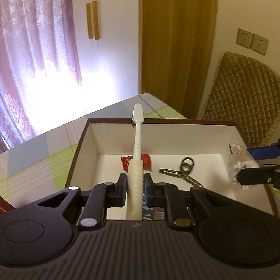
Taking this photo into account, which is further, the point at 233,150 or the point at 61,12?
the point at 61,12

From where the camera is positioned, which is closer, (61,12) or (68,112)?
(61,12)

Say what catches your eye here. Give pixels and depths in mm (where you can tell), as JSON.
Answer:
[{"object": "white box", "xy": [88, 155], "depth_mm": 324}, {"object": "toothbrush", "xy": [136, 151], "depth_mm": 162}, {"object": "keyring strap", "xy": [183, 170]}, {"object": "checked tabletop", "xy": [39, 159], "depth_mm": 383}]

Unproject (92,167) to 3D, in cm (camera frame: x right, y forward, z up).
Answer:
(-10.8, 35.3, -6.4)

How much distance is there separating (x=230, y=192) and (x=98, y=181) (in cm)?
31.3

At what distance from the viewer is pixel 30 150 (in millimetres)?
402

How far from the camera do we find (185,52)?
63.5 cm

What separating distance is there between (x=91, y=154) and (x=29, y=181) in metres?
0.193

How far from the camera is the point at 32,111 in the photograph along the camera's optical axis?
3.728 feet

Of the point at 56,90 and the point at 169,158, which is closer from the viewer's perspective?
the point at 169,158

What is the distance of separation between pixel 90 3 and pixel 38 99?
884 millimetres

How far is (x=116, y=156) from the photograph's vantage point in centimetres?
40.1

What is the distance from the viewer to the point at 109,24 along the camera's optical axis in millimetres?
568

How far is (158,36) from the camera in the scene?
1.651 ft

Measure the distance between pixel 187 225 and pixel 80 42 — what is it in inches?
46.55

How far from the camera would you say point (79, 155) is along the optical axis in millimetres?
271

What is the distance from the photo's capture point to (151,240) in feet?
0.165

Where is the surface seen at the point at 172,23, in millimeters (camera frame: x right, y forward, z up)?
(128, 494, 449)
